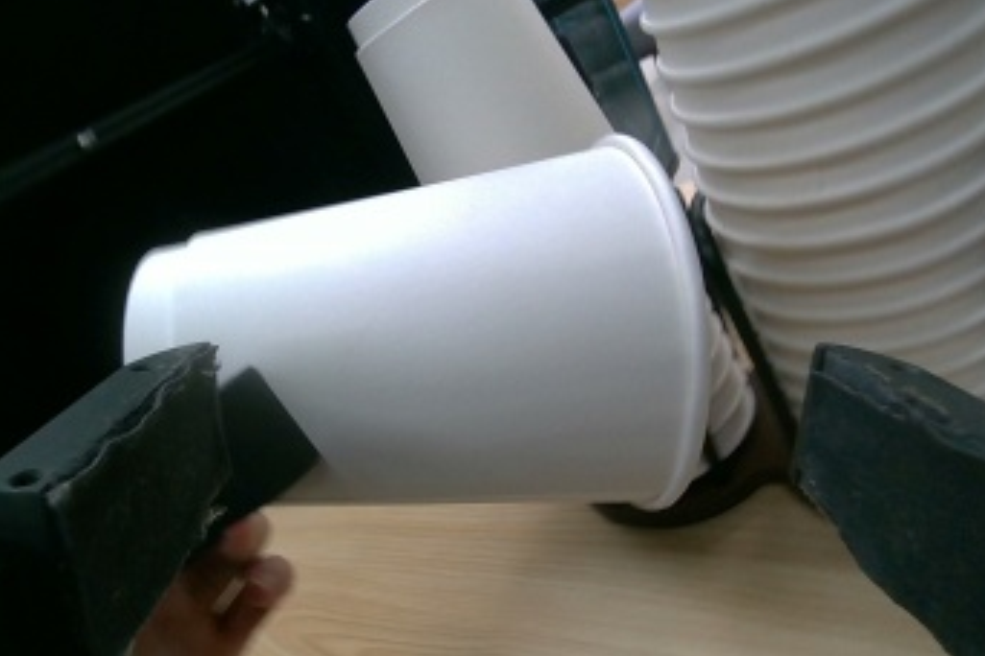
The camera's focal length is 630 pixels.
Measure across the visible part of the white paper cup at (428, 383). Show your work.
Physical size ≈ 6.8 cm
Opposite edges: (385, 197), (456, 499)
Apparent size = √((456 − 385)² + (499 − 197)²) = 310 px
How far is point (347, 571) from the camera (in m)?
0.38
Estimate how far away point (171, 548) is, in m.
0.07
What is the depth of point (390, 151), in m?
1.52
